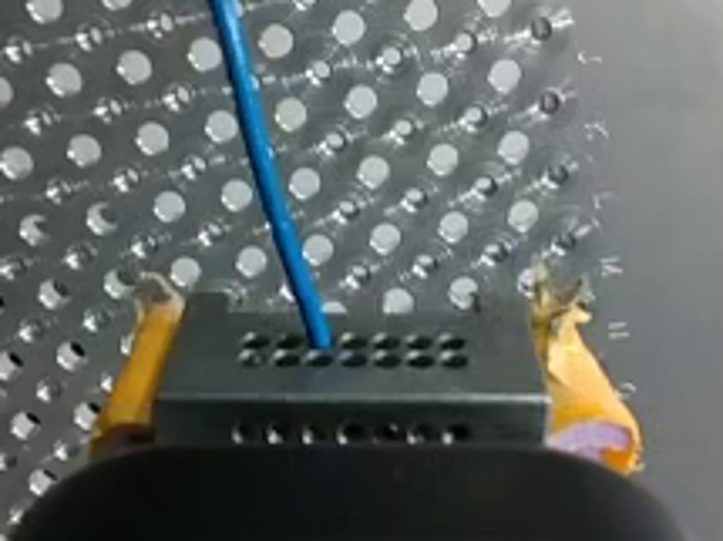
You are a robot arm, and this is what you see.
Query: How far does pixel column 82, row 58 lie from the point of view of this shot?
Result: I'd estimate 11.2 in.
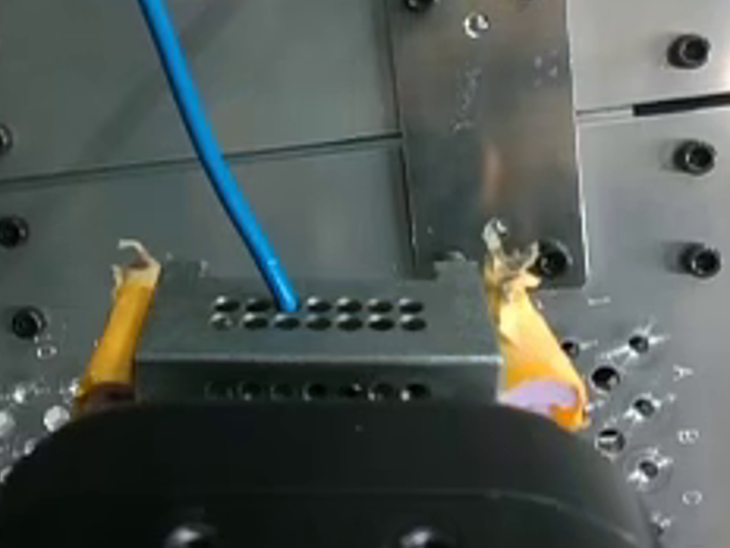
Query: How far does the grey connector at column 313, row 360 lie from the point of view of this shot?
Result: I'd estimate 4.2 in.
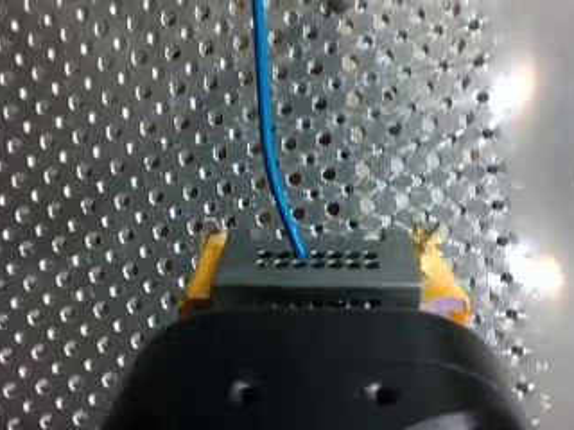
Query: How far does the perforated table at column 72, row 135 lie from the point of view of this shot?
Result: I'd estimate 13.0 in.
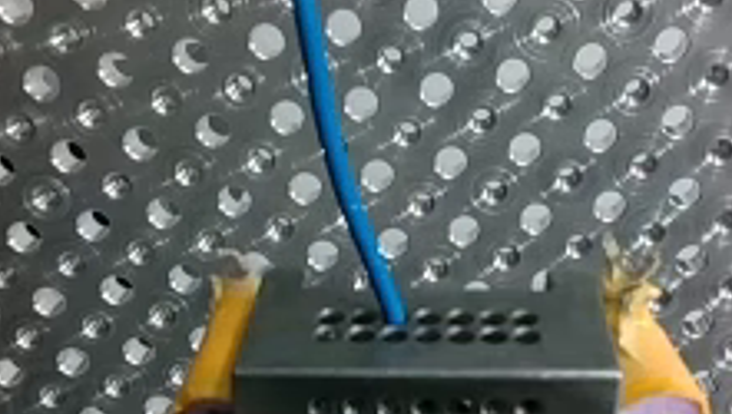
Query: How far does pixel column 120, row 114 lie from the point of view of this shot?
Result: I'd estimate 10.7 in.
